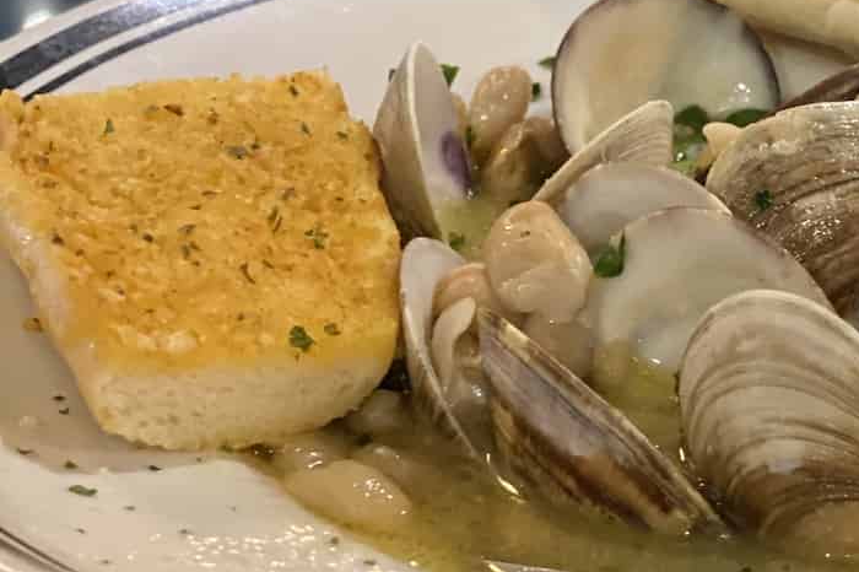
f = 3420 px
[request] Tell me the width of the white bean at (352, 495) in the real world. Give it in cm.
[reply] 1
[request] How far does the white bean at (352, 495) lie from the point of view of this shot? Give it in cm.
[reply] 53
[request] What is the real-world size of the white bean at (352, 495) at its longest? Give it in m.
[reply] 0.02
